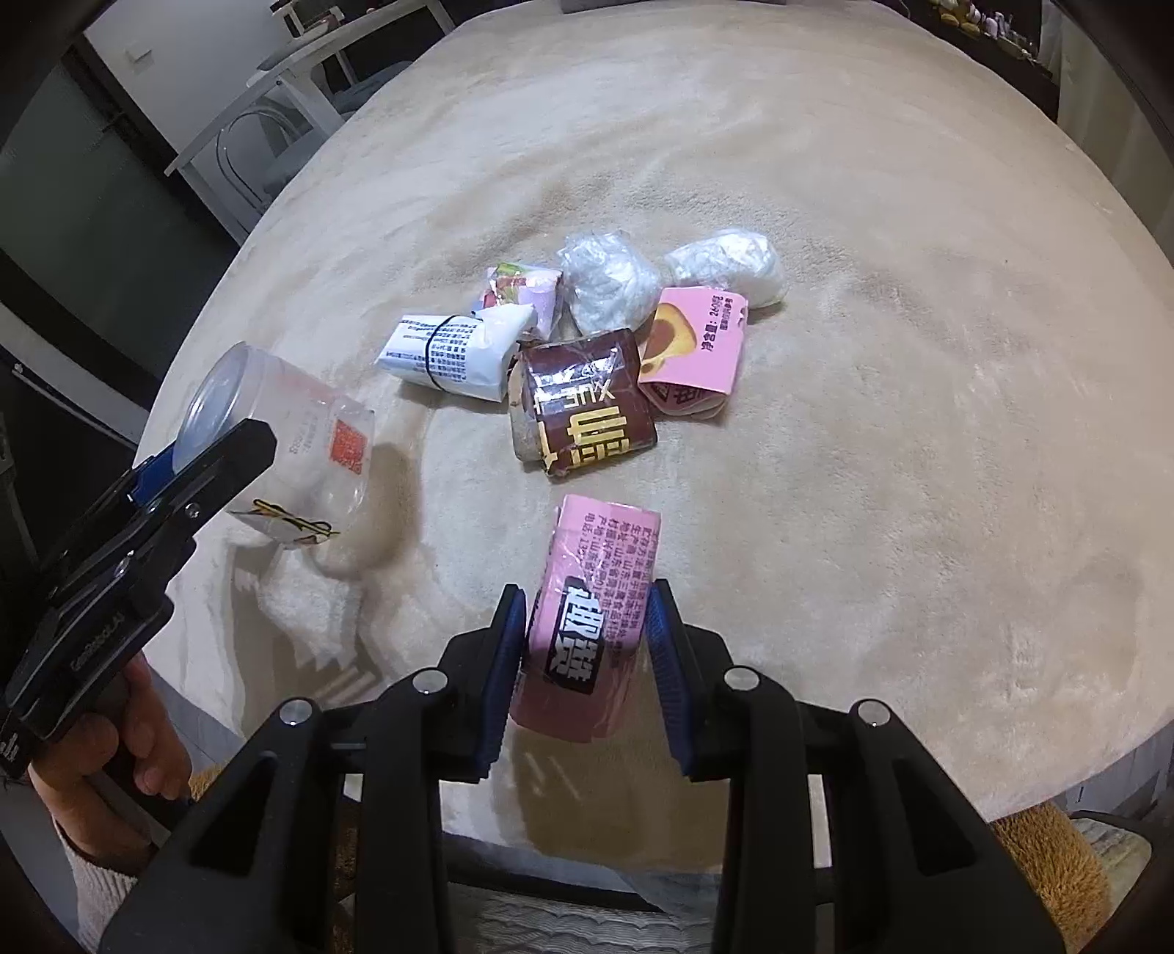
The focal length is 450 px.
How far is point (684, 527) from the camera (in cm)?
18.0
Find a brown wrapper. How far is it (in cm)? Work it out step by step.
Position in the image: (580, 395)
Endpoints: (511, 419), (639, 391)
Size in the image = √((639 − 511)² + (419 − 391)²) = 131 px
Actual size ≈ 5.7 cm
Distance from the camera = focal length × actual size / size in the image = 450 × 5.7 / 131 = 19.6 cm
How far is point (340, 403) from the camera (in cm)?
16.5
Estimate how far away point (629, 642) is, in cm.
10.8
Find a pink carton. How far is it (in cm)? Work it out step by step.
Position in the image: (588, 610)
Endpoints: (535, 608), (641, 633)
Size in the image = √((641 − 535)² + (633 − 608)²) = 109 px
Actual size ≈ 2.7 cm
Distance from the camera = focal length × actual size / size in the image = 450 × 2.7 / 109 = 11.1 cm
